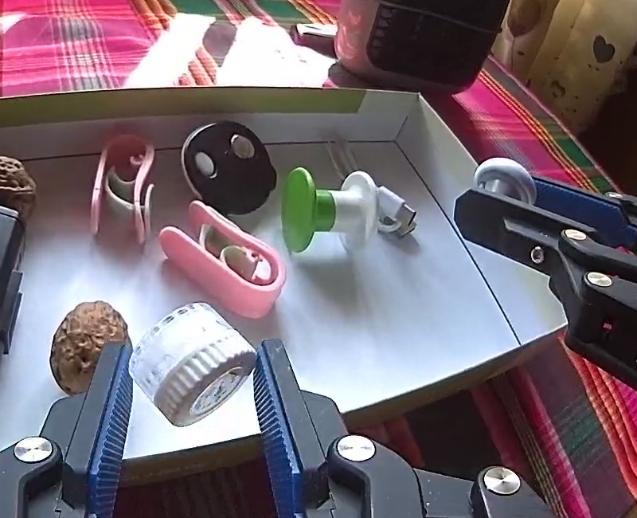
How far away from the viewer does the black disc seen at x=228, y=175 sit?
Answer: ~19.4 centimeters.
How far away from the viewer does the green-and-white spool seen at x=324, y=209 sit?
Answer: ~19.0 centimeters.
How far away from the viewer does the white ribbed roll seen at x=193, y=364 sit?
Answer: ~10.4 centimeters.
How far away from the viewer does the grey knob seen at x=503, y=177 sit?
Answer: ~17.1 centimeters.
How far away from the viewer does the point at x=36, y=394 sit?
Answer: ~13.0 centimeters.
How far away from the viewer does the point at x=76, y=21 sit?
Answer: ~25.7 centimeters.
